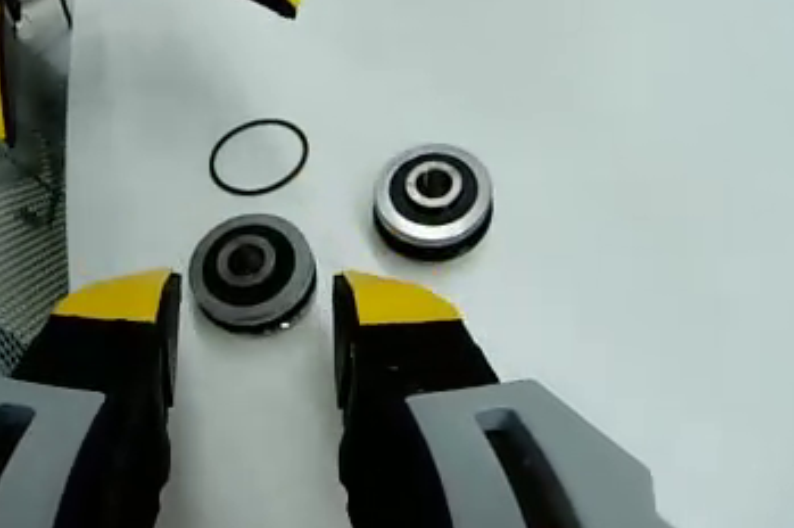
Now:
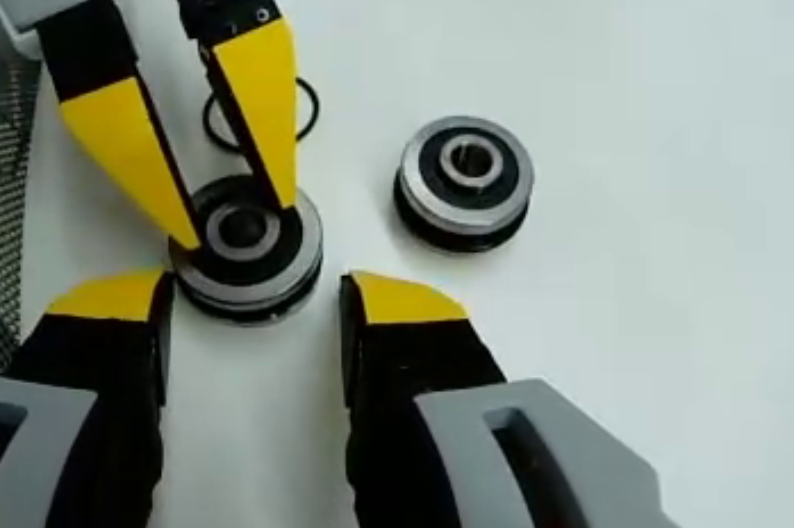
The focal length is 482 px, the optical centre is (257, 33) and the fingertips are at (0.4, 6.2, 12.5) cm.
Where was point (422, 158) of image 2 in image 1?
[391, 187]
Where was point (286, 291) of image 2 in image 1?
[284, 307]
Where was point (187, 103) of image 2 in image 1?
[197, 153]
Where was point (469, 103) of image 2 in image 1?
[440, 127]
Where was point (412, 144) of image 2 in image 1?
[383, 176]
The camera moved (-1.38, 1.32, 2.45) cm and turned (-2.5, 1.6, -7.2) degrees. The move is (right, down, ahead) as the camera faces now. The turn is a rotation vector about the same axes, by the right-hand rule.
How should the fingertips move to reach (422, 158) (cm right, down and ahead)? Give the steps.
In image 1: (391, 187)
Lens distortion: small
Without the rotation = (391, 187) rotated by (2.5, -1.6, 7.2) degrees = (356, 178)
Disparity in x = 356 − 422 = -66 px
Pixels from centre = 356 − 257 = 99 px
Depth = (focal length × move right − pixels from centre × move ahead) ÷ disparity = (482 × (-1.38) − 99 × 2.45) ÷ (-66) = (-665.16 − 242.55) ÷ (-66) = -907.71 ÷ (-66) = 13.8 cm
Right of the camera ≈ 5.0 cm
Down from the camera ≈ 3.8 cm
Offset = (right, down, depth) − fingertips = (5.0, 3.8, 13.8) − (0.4, 6.2, 12.5) = (4.6, -2.4, 1.3) cm
Between the fingers? no
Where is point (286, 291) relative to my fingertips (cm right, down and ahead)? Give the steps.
In image 1: (284, 307)
Lens distortion: too large to triangulate
Depth by eye ≈ 10.8 cm
Right of the camera ≈ 0.7 cm
Down from the camera ≈ 6.4 cm
Offset = (right, down, depth) − fingertips = (0.7, 6.4, 10.8) − (0.4, 6.2, 12.5) = (0.3, 0.2, -1.7) cm
Between the fingers? yes
